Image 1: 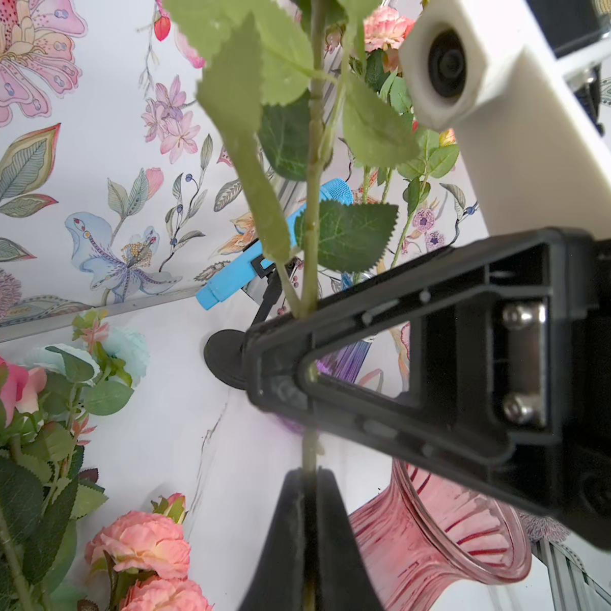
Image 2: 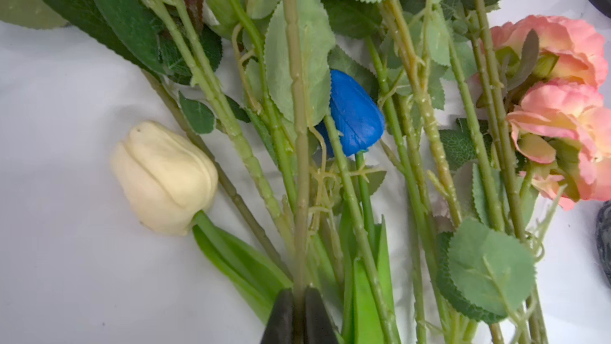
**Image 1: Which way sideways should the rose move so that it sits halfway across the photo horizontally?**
right

